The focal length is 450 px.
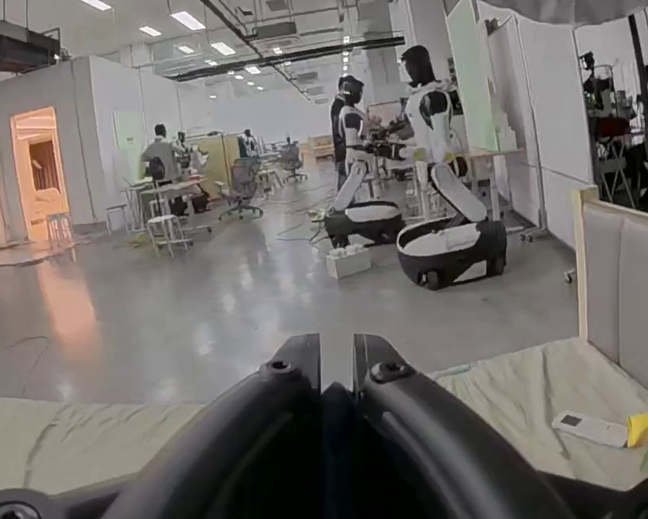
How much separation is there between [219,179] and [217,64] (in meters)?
2.18

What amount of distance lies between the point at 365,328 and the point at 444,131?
1.26 meters

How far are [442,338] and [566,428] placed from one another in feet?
4.98

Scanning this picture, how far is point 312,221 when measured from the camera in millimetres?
5760

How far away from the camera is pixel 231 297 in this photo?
3.46m

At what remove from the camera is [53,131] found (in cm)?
657.3

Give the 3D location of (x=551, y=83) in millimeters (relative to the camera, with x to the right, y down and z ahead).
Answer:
(1510, -1088, 2517)

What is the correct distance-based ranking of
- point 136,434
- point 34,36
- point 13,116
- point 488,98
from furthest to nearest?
point 13,116 → point 34,36 → point 488,98 → point 136,434

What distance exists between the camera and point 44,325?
124.55 inches

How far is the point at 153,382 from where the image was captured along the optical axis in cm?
225.8

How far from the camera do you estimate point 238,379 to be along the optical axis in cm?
221.7

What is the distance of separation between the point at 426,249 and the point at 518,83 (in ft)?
5.47

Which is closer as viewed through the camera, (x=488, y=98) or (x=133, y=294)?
(x=488, y=98)

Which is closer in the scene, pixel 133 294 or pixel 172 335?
pixel 172 335

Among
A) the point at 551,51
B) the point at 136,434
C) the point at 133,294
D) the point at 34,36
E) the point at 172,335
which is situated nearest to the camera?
the point at 136,434

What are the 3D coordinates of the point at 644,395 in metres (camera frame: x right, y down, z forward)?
(0.624, 0.312, 0.733)

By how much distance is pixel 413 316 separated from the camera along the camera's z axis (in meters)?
2.57

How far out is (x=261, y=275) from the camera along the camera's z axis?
3922 millimetres

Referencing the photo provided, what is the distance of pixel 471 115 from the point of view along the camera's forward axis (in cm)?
382.7

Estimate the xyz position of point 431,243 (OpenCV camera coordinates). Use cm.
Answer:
(68.7, -8.7, 281.6)

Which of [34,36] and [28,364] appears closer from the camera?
[28,364]

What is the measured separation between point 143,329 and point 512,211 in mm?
3501

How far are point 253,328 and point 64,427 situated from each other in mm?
1842
